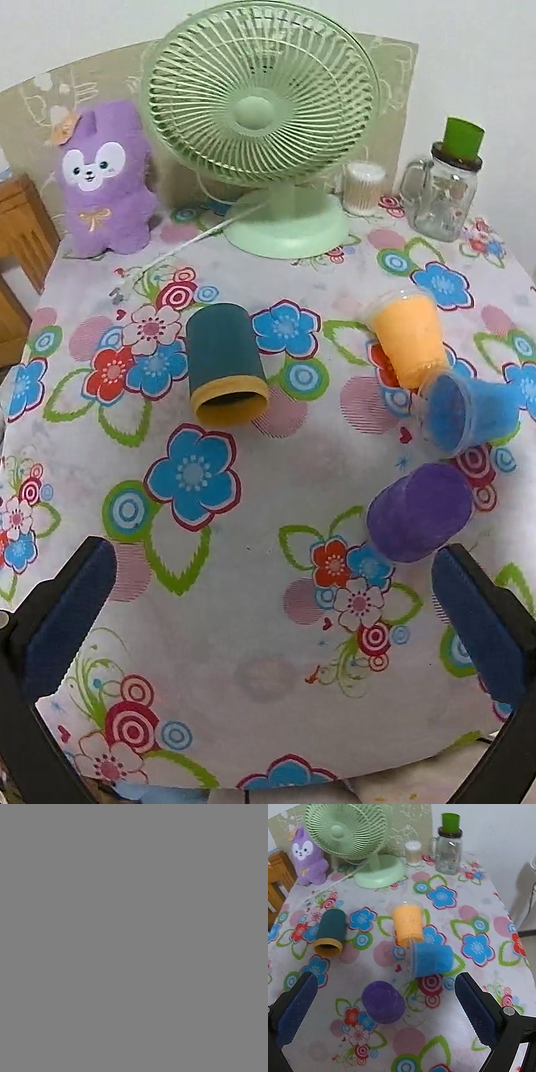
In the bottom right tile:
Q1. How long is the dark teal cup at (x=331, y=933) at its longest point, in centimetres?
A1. 11.9 cm.

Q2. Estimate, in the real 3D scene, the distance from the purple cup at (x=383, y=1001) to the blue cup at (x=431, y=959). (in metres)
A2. 0.107 m.

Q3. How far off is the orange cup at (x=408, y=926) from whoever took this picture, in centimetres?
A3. 34.2 cm.

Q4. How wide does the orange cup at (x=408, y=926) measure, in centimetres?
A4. 5.9 cm.

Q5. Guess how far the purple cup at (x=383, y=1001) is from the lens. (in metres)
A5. 0.237 m.

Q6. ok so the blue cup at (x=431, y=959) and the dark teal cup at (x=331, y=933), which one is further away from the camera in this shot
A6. The dark teal cup.

